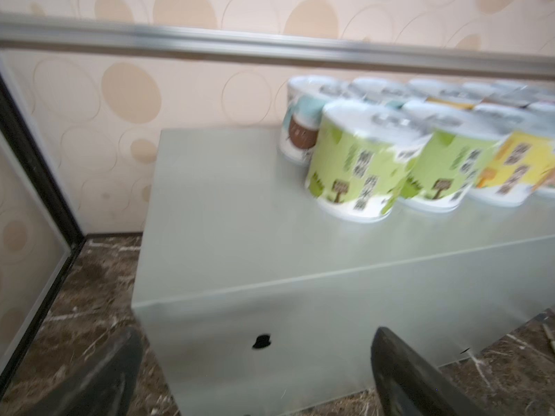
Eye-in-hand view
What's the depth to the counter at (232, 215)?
Approximately 16.7 cm.
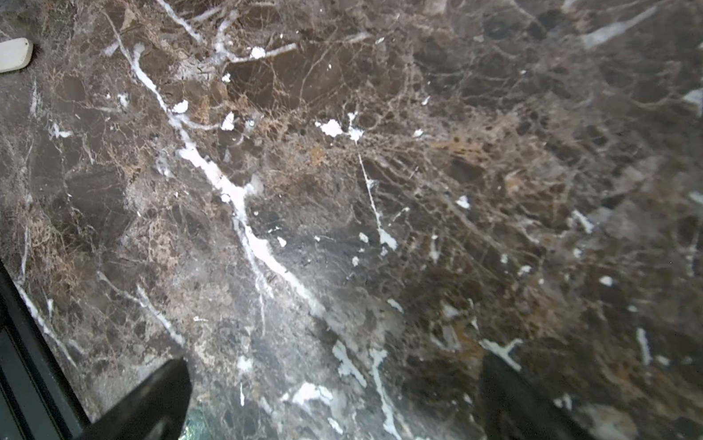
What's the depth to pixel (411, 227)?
Approximately 12.9 cm.
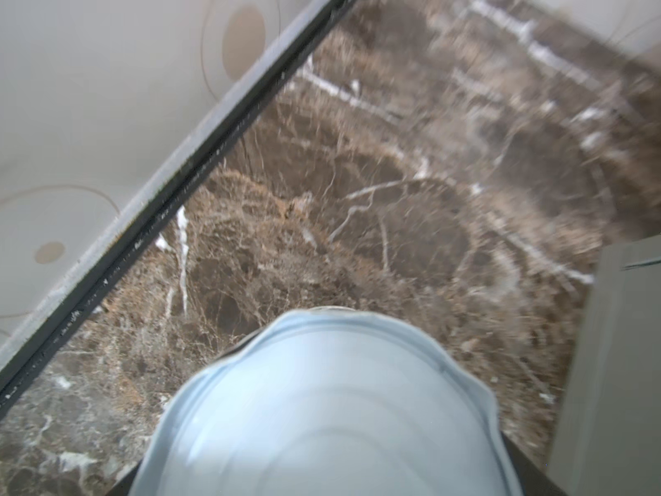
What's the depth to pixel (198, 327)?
Approximately 17.9 cm.
